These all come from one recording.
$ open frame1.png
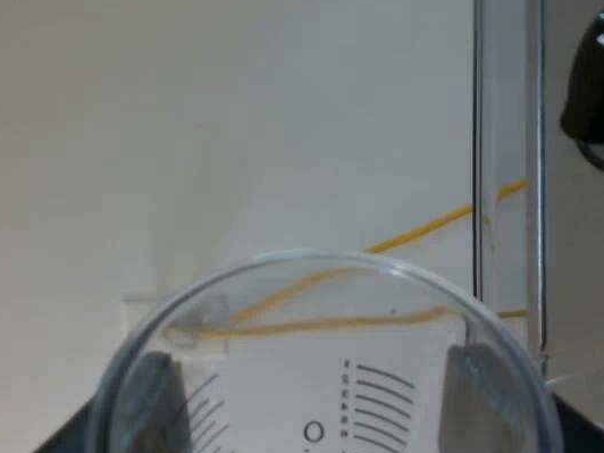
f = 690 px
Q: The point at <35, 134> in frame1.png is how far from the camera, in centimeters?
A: ~85.3 cm
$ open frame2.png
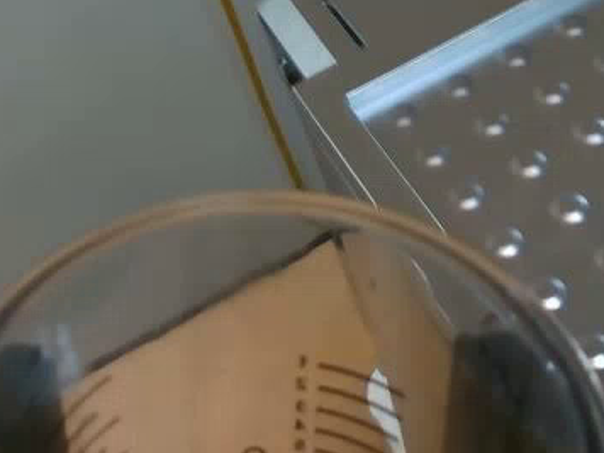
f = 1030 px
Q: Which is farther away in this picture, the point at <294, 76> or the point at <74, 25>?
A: the point at <74, 25>
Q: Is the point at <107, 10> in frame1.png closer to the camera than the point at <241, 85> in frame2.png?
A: yes
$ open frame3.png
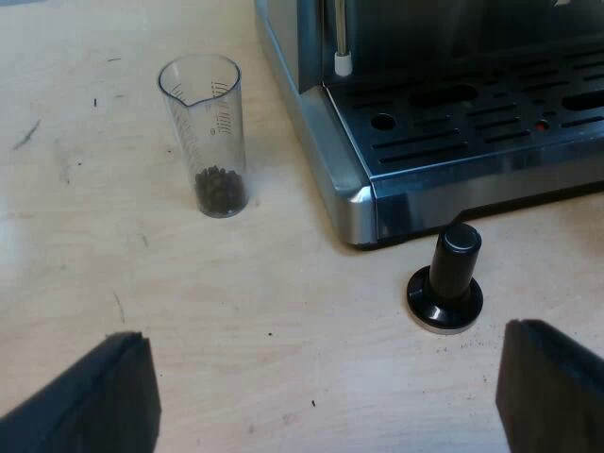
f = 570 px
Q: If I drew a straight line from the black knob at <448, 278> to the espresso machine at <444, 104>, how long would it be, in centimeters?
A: ~15.7 cm
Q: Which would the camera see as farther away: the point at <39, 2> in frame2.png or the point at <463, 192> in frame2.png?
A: the point at <39, 2> in frame2.png
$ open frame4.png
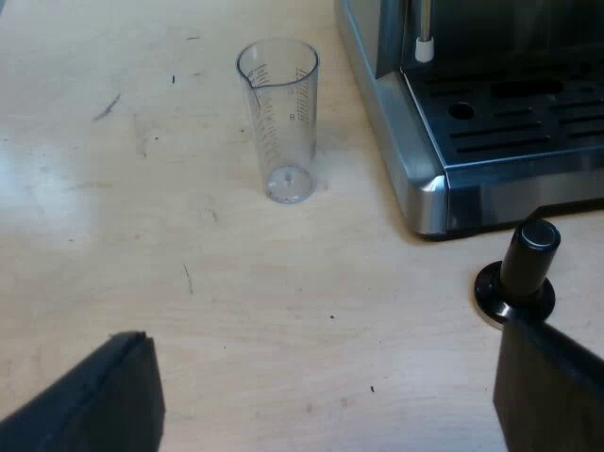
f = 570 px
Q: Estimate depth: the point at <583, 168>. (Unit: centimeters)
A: ~38.1 cm
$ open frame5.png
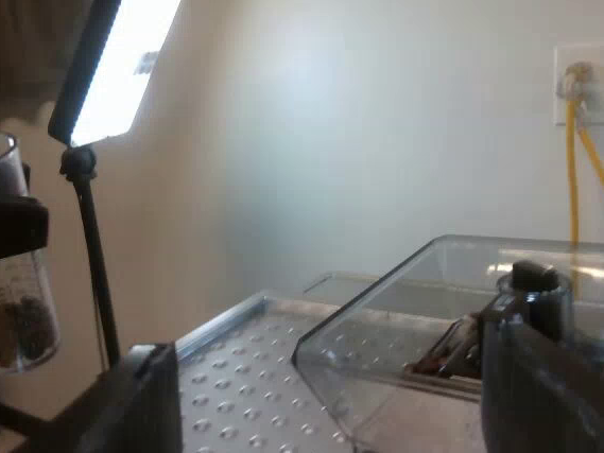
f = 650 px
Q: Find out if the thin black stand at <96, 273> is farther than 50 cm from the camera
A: yes
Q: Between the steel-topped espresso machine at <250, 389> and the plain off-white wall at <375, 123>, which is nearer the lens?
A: the steel-topped espresso machine
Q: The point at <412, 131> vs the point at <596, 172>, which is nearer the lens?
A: the point at <596, 172>
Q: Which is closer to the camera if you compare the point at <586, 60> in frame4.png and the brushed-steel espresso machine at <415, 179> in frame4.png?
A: the brushed-steel espresso machine at <415, 179> in frame4.png
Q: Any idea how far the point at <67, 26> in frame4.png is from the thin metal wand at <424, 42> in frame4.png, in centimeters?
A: ~40.2 cm
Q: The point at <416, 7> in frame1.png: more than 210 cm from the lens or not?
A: no
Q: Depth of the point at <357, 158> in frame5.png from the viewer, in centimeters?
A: ~124.1 cm
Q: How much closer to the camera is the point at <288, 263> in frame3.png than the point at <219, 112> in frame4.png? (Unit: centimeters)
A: 10.0 cm
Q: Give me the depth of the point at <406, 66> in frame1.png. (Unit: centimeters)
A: ~88.9 cm
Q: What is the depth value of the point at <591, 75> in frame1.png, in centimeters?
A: ~13.7 cm
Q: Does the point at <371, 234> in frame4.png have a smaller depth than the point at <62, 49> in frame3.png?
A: yes
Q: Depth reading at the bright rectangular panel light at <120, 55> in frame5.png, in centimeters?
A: ~100.5 cm
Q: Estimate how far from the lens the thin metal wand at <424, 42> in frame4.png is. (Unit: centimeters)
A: ~40.1 cm
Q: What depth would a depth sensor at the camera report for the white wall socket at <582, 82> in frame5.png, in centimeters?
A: ~98.4 cm
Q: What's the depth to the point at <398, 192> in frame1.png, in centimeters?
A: ~88.6 cm
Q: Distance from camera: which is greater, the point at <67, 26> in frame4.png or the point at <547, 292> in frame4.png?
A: the point at <67, 26> in frame4.png
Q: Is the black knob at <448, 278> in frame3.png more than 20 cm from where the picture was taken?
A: yes
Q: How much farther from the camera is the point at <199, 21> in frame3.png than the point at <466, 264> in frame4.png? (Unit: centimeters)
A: 22.5 cm
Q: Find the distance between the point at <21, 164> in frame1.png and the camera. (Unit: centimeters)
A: ~85.2 cm
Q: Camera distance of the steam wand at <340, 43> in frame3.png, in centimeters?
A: ~40.4 cm
